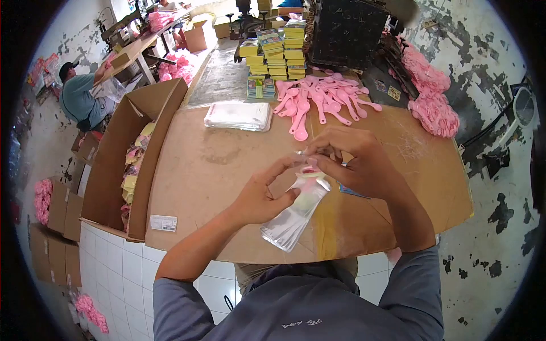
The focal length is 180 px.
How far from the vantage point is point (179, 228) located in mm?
362

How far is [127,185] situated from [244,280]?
1.999 ft

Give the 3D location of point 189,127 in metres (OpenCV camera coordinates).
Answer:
(-0.278, -0.132, 0.495)

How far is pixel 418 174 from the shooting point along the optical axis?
415 millimetres

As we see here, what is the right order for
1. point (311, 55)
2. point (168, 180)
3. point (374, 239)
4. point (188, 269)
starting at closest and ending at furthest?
1. point (188, 269)
2. point (374, 239)
3. point (168, 180)
4. point (311, 55)

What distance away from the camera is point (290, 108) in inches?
19.17

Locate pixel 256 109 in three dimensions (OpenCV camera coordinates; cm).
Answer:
(-5.9, -16.8, 46.9)

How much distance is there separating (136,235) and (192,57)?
8.508ft

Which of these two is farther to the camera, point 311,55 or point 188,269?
point 311,55

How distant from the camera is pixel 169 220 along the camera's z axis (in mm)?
368

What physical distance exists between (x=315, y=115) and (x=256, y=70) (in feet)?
0.860

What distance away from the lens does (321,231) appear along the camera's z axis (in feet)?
1.210

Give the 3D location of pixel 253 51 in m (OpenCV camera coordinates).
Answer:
(-0.077, -0.378, 0.467)

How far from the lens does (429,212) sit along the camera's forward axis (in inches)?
14.19

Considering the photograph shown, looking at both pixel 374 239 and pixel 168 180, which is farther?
pixel 168 180

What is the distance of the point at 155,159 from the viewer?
42.7 centimetres

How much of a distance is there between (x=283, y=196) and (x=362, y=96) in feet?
1.713

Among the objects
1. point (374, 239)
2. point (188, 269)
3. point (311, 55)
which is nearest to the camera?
point (188, 269)

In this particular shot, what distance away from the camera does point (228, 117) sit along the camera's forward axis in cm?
46.2

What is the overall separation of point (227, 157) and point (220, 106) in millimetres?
168

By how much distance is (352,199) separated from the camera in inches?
15.65

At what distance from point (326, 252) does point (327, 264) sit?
0.168m
